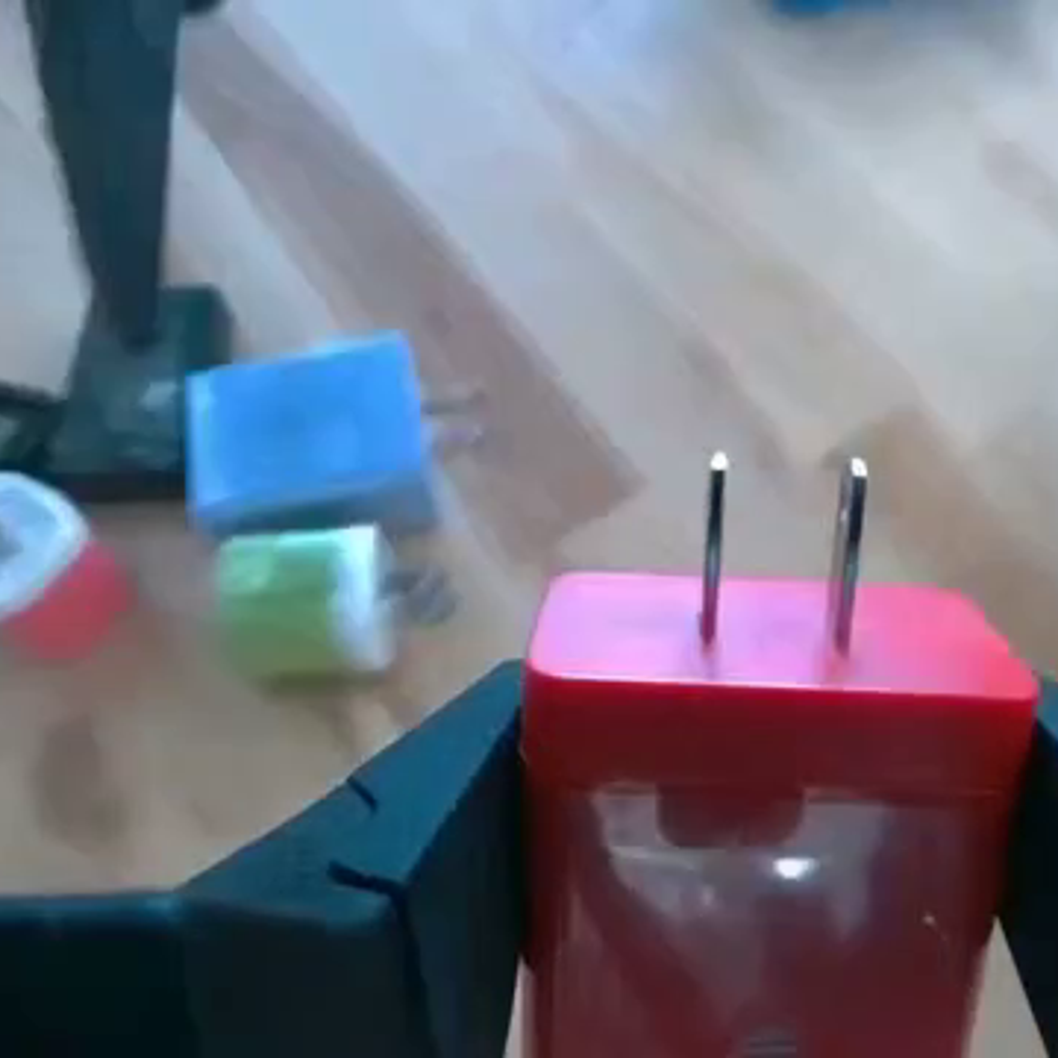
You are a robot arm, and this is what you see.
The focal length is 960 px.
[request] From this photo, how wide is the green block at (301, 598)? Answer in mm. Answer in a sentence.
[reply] From the image, the width of the green block at (301, 598) is estimated at 37 mm.
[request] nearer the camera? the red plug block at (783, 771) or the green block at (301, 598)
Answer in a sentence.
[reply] Between the red plug block at (783, 771) and the green block at (301, 598), the one more in the foreground is the red plug block.
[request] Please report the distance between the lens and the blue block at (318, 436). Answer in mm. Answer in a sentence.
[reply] The z-distance from the camera to the blue block at (318, 436) is 235 mm.
